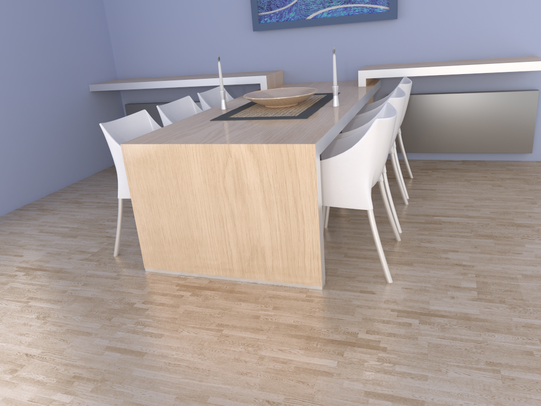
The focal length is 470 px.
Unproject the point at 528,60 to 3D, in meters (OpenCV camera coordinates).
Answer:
(1.86, -1.03, 3.38)

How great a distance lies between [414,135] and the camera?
406cm

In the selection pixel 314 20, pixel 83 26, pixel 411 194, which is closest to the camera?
pixel 411 194

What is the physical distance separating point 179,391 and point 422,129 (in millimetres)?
3134

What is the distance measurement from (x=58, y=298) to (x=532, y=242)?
252 centimetres

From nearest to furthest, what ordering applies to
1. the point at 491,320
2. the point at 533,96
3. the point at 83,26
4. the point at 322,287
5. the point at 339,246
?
the point at 491,320, the point at 322,287, the point at 339,246, the point at 533,96, the point at 83,26

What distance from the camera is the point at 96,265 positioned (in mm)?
2713

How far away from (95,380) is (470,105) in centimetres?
341

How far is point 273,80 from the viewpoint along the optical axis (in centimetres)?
410

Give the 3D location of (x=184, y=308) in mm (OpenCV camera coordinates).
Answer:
(-404, 495, 2202)

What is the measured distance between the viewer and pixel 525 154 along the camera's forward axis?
3895mm

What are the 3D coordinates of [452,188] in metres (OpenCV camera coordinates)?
(1.33, -0.11, 3.43)

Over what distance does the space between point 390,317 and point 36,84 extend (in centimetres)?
348

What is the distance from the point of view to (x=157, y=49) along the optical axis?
15.3 ft

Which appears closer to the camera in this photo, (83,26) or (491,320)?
(491,320)

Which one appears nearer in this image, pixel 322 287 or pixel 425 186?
pixel 322 287

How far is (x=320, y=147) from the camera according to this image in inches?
83.1

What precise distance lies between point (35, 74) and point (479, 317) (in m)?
3.79

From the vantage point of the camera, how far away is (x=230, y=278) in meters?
2.42

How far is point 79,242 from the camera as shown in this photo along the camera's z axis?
3042mm

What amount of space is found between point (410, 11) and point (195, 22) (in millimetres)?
1952

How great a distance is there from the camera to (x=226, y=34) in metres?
4.37

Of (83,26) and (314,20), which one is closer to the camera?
(314,20)
